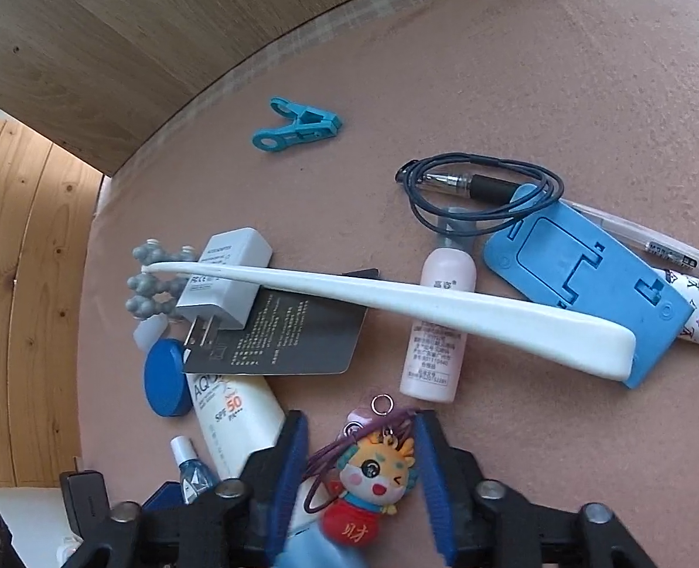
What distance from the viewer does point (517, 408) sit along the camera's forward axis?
115 millimetres

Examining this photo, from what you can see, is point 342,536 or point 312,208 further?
point 312,208

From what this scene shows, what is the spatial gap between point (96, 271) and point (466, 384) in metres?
0.38

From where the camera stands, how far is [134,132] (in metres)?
0.32

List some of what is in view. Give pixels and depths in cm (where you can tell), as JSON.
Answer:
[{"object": "cartoon keychain doll", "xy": [370, 483], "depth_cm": 11.4}, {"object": "pink bottle", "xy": [437, 324], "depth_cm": 10.8}, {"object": "coiled cable", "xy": [481, 191]}, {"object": "blue phone stand", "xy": [586, 284], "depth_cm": 10.3}]

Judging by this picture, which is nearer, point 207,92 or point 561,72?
point 561,72

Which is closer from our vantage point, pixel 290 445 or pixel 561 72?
pixel 290 445

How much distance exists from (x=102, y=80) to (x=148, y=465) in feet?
1.15

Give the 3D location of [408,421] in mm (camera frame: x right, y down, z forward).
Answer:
(22, 52, 129)

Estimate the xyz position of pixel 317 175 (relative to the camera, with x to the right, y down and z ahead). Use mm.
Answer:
(-17, -58, 187)

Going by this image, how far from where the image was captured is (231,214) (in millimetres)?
216

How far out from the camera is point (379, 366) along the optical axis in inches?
5.73

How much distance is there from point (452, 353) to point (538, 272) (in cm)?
4.2

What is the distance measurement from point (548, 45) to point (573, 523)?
0.21 metres

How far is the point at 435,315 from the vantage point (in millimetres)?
107

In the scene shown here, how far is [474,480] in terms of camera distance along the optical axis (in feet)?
0.25

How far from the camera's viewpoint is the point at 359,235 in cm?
16.5

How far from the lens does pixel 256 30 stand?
245 millimetres
